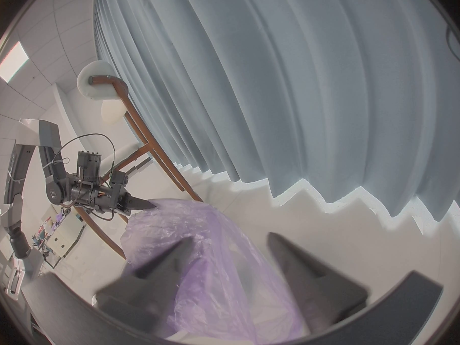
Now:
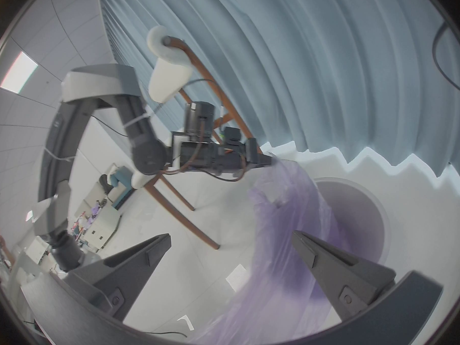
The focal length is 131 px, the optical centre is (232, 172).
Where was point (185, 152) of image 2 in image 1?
[73, 192]
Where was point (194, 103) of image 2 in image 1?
[82, 152]
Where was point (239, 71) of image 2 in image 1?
[175, 98]
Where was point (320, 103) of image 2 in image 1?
[244, 132]
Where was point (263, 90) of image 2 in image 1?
[197, 118]
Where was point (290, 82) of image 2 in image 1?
[211, 112]
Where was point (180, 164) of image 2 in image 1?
[71, 201]
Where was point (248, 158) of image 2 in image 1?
[112, 201]
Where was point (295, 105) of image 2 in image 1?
[218, 134]
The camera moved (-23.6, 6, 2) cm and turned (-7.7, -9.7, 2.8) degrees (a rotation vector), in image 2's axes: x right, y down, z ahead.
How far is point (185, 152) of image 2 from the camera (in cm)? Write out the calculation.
Same point in image 1: (73, 192)
Lens distortion: too large to triangulate
Depth ~ 21.0 cm
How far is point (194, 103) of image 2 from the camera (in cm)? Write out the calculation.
Same point in image 1: (82, 152)
Lens distortion: too large to triangulate
Depth ~ 21.3 cm
